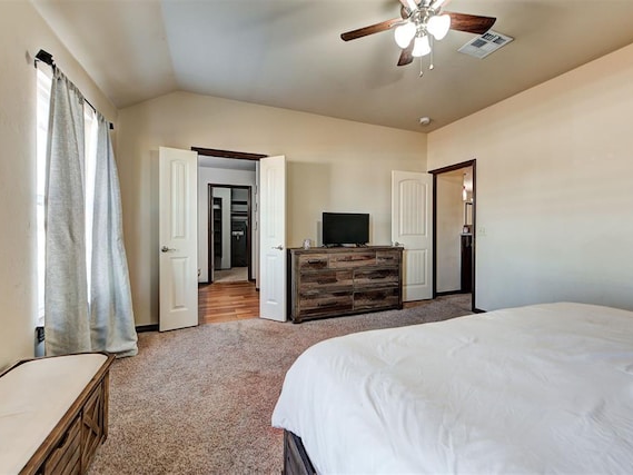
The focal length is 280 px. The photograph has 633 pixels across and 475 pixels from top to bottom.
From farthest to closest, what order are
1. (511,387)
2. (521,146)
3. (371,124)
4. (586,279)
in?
(371,124), (521,146), (586,279), (511,387)

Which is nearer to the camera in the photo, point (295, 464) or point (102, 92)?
point (295, 464)

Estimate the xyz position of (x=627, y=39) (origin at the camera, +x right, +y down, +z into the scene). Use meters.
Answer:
(2.61, -1.66, 2.26)

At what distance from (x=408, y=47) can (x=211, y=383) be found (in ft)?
9.79

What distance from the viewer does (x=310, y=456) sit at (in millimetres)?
925

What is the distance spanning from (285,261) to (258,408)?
198 centimetres

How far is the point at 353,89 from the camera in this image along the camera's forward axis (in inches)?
128

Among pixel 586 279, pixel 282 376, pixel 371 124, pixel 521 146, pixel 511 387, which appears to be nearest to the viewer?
pixel 511 387

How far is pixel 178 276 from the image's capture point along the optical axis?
3.34 metres

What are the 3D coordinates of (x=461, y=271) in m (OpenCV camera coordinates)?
(2.60, 0.62, 4.97)

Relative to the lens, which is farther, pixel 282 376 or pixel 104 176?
pixel 104 176

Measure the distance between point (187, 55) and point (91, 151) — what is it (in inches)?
49.0

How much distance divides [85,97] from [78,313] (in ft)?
5.78

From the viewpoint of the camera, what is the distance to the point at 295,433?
3.53 ft

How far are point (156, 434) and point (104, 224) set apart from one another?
6.02ft

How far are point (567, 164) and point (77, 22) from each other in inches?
169

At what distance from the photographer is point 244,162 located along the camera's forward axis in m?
6.02

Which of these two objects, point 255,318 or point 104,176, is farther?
point 255,318

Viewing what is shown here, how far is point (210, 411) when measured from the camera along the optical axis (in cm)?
182

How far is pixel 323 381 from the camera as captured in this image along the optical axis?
967mm

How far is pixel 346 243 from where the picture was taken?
4.04m

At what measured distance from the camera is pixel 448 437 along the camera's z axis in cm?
62

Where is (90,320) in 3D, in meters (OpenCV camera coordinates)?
(-1.91, 0.71, 2.48)
